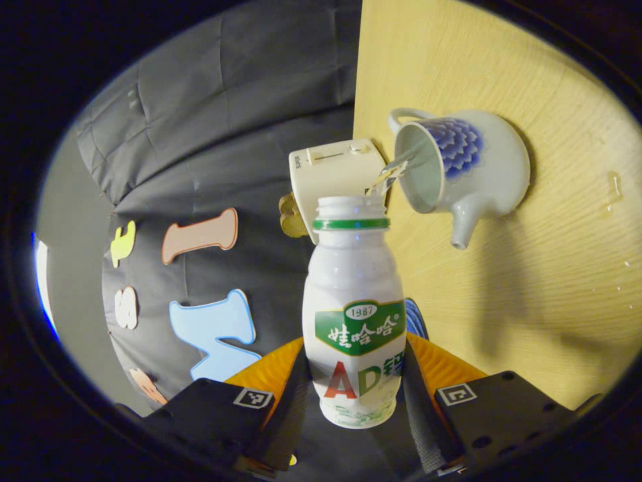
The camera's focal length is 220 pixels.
Looking at this photo, what's the depth of the surface at <332, 82>? Tell me briefly.

Approximately 0.604 metres.

Of the two, the surface at <217, 310> and the surface at <509, 134>, which one is farther back? Answer in a sentence.

The surface at <217, 310> lies farther out.

Determine whether the surface at <390, 260> or the surface at <293, 114> is closer to the camera. Tell me briefly.

the surface at <390, 260>

Give the depth of the surface at <470, 321> relative to the camera. Tell me briefly.

0.199 metres from the camera.

Depth reading at the surface at <350, 351>? Tell me briefly.

0.087 metres, roughly.

How far do you reckon the surface at <217, 310> is from the surface at <509, 134>? Answer in a sentence.

The distance is about 0.660 metres.

